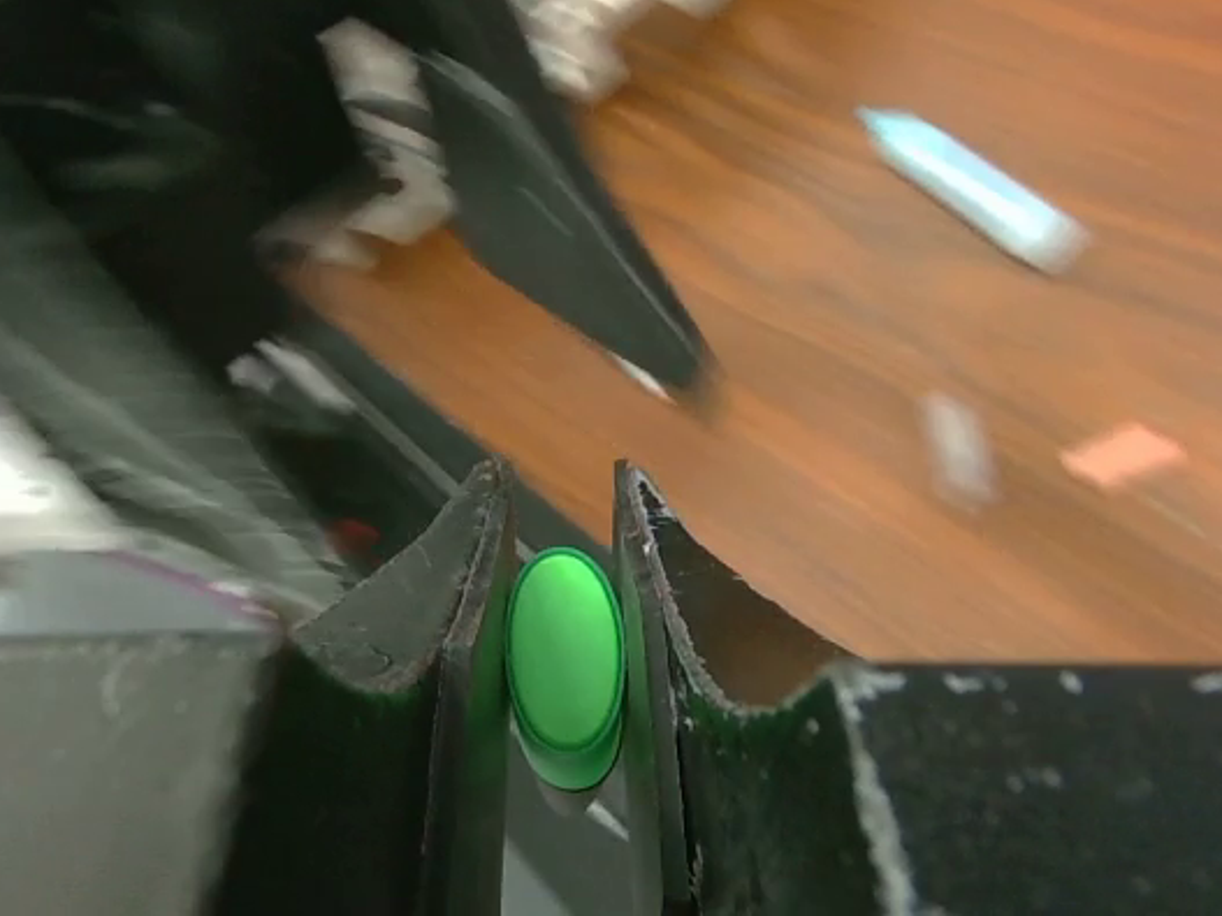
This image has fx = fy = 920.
Moving at the same steady speed straight from the camera, which could the gripper reach first, the light blue pen near x=1023, y=226 or the green cap near x=564, y=636? -> the green cap
Should I tell a person facing the camera to turn to their right from the light blue pen near x=1023, y=226 to find the green cap near x=564, y=636? -> yes
To make the green cap near x=564, y=636 bump the light blue pen near x=1023, y=226 by a sideways shove, should the shove go rightward or leftward, as the camera sees it? -> rightward
